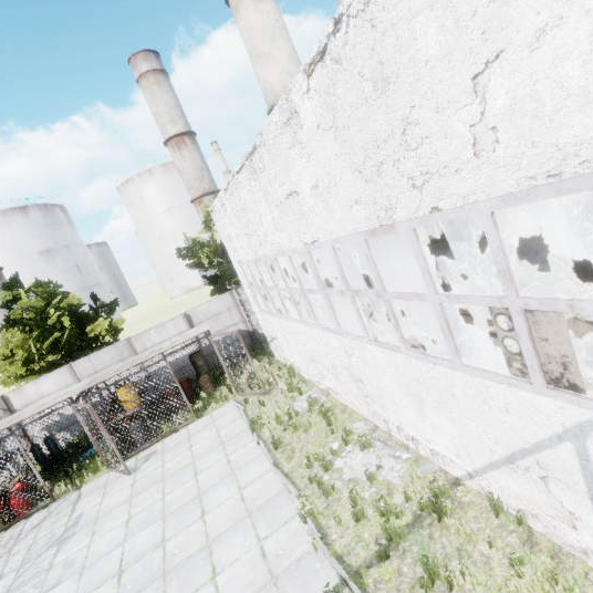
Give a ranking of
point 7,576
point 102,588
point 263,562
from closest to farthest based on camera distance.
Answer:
1. point 263,562
2. point 102,588
3. point 7,576

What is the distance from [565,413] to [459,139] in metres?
3.34

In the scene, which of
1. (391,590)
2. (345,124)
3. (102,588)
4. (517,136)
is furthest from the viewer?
(102,588)

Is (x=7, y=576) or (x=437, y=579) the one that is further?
(x=7, y=576)

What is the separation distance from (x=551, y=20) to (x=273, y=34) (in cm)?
1977

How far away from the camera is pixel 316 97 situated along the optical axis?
5518 mm

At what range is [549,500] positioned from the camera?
4.88 m

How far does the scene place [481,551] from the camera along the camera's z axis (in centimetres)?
552

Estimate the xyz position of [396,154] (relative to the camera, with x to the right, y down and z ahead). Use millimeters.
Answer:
(1328, -1880, 4527)

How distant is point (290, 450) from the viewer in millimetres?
9879

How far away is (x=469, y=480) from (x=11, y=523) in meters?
15.2

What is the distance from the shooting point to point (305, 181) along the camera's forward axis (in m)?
7.09

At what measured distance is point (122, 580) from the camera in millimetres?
8352

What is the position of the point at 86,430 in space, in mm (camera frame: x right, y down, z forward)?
(-7623, 4882, 13606)

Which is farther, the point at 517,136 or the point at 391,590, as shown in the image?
the point at 391,590

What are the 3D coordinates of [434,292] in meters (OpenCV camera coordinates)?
(2.06, -0.07, 5.15)

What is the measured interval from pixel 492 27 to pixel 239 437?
1216cm

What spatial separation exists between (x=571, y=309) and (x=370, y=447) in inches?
244

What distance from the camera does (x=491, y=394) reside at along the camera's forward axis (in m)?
4.96

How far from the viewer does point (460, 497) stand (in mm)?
6530

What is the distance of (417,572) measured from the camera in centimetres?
567

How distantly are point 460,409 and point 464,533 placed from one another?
6.61ft

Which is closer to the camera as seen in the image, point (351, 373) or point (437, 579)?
point (437, 579)
